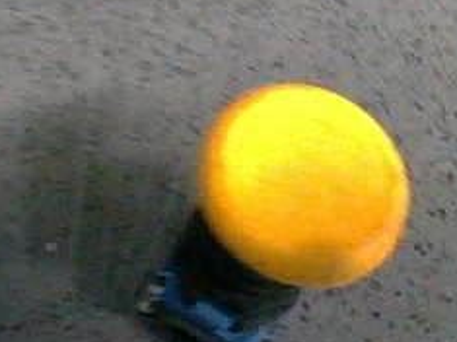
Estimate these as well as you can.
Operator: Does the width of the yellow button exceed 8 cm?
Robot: Nope
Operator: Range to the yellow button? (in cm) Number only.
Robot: 12.9
